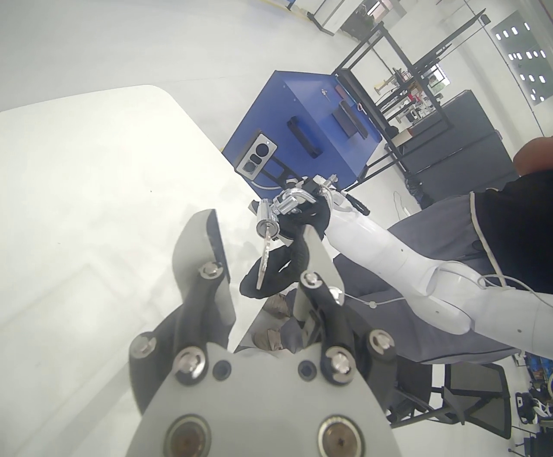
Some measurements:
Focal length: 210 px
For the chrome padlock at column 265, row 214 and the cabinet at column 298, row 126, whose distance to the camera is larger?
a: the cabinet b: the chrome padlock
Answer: a: the cabinet
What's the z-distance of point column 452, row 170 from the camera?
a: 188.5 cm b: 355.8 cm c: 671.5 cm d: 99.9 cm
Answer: b: 355.8 cm
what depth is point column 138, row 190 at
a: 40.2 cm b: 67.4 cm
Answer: a: 40.2 cm
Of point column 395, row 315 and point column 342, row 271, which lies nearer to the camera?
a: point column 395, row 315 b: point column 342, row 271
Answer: a: point column 395, row 315
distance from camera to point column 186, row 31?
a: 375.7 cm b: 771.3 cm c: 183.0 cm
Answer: c: 183.0 cm
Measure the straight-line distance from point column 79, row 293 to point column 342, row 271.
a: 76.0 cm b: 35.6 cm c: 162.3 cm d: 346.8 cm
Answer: a: 76.0 cm
